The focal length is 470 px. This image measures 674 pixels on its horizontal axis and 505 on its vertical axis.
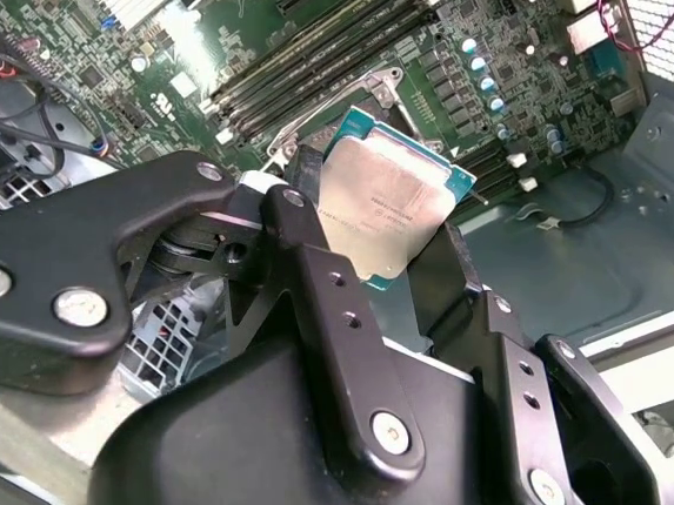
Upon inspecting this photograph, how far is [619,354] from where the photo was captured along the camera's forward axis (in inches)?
8.06

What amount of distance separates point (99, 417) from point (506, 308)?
0.096 m

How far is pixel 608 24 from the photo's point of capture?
0.238m

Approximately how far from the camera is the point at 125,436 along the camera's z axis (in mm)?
55

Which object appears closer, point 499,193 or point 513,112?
point 513,112

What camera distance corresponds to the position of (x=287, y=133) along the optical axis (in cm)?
30.5

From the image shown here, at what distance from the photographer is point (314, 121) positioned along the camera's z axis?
0.300 metres

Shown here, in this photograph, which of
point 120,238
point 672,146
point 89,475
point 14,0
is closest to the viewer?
point 89,475

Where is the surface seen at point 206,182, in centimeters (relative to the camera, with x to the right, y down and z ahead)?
(-2.8, -1.5, 9.9)

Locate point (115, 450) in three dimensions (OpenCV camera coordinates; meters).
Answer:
(-0.025, 0.022, 0.053)

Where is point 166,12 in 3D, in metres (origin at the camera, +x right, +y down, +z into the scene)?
(-0.100, -0.141, 0.269)

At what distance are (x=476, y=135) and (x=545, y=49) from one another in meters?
0.063

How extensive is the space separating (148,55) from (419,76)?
0.546ft

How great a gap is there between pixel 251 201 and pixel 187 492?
0.237 ft

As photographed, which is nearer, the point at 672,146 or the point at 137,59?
the point at 672,146

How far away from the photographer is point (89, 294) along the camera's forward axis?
0.064 metres

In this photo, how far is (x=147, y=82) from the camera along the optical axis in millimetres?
292

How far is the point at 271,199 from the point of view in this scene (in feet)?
0.357

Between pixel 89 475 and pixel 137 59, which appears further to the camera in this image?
pixel 137 59

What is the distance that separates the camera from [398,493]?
6.0 centimetres

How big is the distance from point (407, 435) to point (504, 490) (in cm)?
1.7

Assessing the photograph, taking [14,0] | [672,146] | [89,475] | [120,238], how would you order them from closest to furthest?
[89,475] → [120,238] → [672,146] → [14,0]

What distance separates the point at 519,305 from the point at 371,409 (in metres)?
0.213
